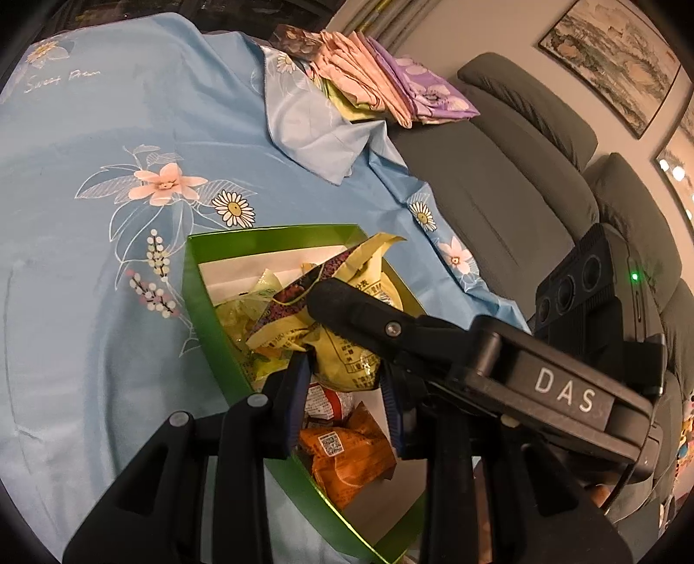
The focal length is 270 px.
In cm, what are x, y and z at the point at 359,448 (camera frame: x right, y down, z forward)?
(0.8, 11.6, 16.2)

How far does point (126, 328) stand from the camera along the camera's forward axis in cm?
16.1

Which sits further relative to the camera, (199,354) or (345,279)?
(199,354)

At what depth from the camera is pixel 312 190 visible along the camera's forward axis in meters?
0.454

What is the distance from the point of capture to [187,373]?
17.4cm

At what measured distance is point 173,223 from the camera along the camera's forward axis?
241 millimetres

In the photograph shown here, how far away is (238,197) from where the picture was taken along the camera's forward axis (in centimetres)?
32.6

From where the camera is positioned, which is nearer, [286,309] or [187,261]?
[286,309]

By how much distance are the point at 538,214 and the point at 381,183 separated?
0.436 meters

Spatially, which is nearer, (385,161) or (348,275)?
(348,275)

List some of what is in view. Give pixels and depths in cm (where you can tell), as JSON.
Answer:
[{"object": "orange packet", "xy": [347, 456], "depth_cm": 15.5}, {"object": "green box", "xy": [204, 313], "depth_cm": 16.3}, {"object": "yellow snack packet", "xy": [347, 343]}, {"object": "blue floral cloth", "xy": [109, 152]}]

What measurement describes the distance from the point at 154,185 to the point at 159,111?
0.689ft

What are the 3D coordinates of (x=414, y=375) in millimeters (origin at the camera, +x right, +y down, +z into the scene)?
(23, 32, 87)

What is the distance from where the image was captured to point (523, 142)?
1.930 ft

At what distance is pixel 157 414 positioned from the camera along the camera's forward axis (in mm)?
139

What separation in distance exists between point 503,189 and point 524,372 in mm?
700

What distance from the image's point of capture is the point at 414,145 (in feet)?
2.010

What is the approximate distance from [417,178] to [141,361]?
63.8 centimetres
